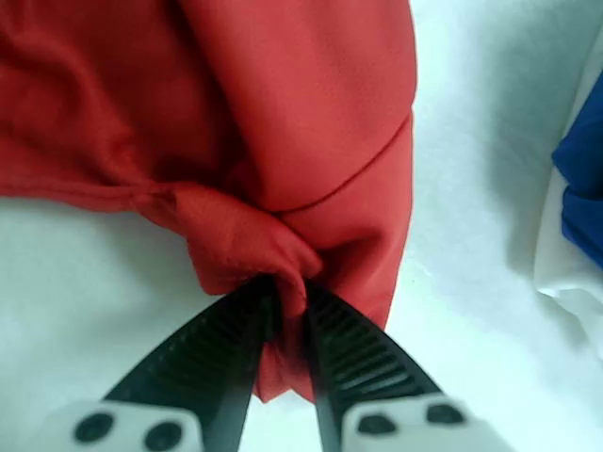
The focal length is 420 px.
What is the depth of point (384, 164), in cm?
12.3
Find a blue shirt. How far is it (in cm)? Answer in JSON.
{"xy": [584, 188], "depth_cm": 12.6}
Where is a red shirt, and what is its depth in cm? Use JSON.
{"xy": [283, 113], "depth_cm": 11.1}
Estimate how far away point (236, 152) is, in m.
0.12
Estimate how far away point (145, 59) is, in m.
0.11
